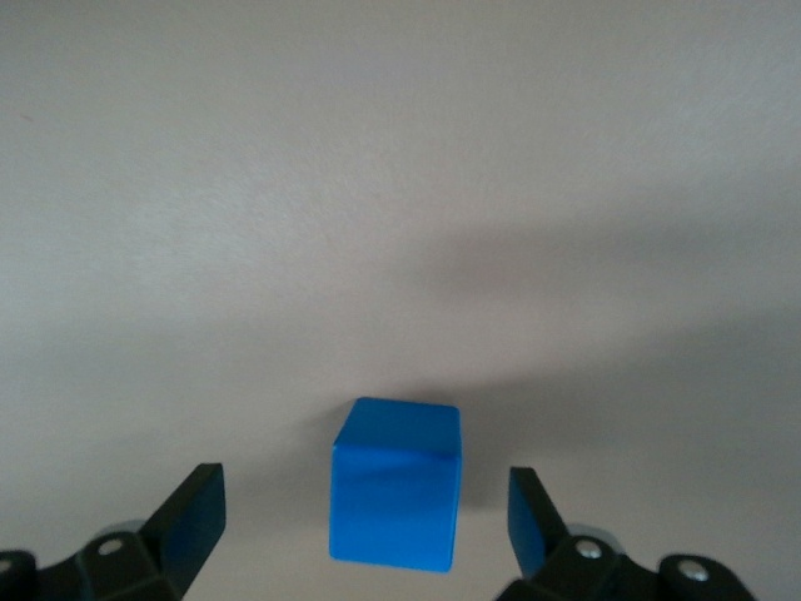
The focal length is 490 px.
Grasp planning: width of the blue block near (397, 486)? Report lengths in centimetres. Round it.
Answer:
About 5 cm
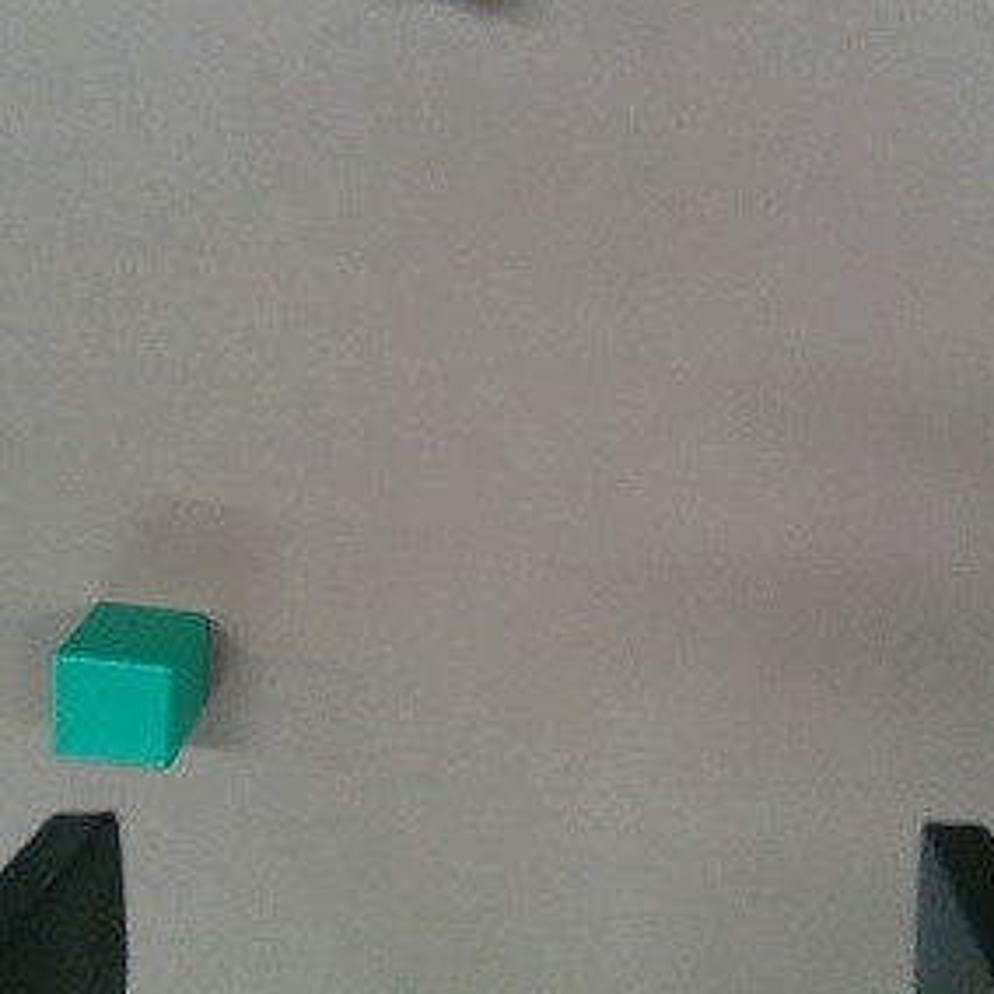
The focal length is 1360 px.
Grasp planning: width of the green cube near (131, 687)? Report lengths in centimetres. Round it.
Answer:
About 6 cm
